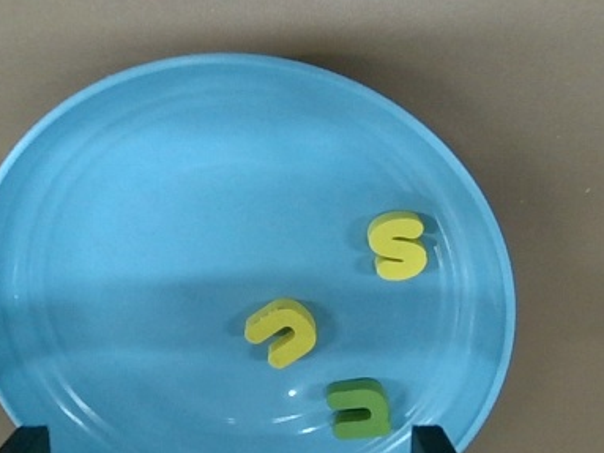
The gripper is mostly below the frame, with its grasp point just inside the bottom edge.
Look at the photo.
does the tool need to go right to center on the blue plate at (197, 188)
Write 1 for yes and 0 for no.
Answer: 0
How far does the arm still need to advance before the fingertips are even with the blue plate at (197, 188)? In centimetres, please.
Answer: 6 cm from the fingertips.
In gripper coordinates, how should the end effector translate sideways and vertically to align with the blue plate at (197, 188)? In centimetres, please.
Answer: Move 2 cm to the left and 6 cm up.
